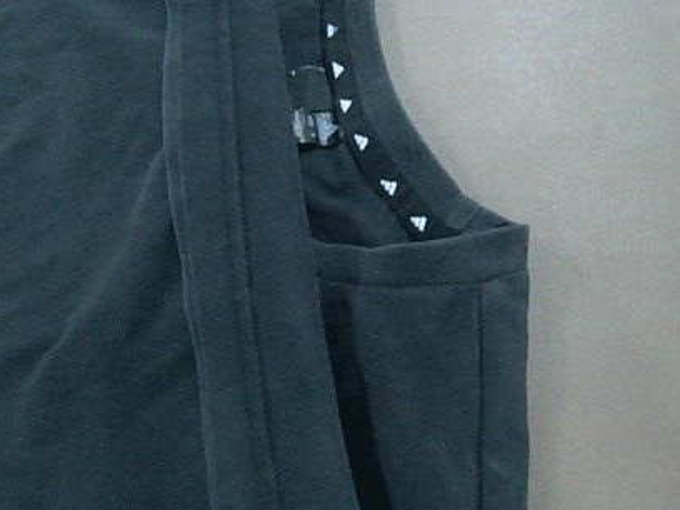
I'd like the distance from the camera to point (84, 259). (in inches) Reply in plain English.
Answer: Measured from the camera, point (84, 259) is 11.0 inches away.
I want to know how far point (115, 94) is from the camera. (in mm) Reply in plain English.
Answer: From the lens, point (115, 94) is about 308 millimetres away.
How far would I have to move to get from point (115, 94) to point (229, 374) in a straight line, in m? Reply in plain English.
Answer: From point (115, 94) to point (229, 374) it is 0.150 metres.
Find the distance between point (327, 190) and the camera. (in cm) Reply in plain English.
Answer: Point (327, 190) is at a depth of 27.8 centimetres.
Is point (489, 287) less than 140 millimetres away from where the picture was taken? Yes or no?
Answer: no
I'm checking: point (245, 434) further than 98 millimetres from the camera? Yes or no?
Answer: yes
